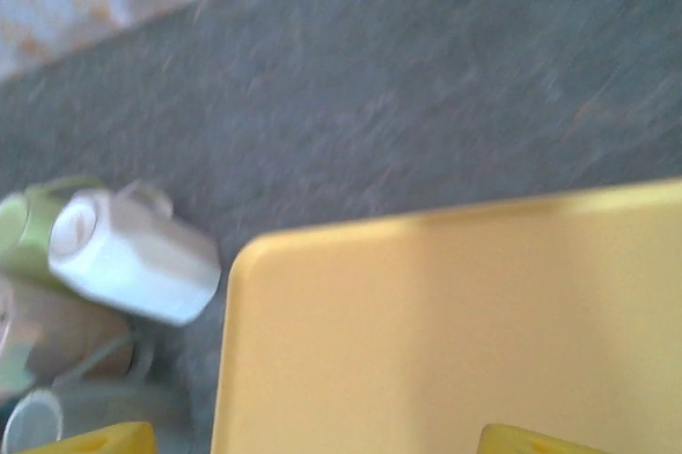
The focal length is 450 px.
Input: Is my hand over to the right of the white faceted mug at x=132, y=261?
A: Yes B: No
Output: A
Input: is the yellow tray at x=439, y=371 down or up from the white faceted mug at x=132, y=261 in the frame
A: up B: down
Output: B
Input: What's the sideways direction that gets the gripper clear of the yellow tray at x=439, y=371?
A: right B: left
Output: B
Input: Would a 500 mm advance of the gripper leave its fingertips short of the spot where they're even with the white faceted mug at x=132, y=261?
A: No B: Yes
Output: A
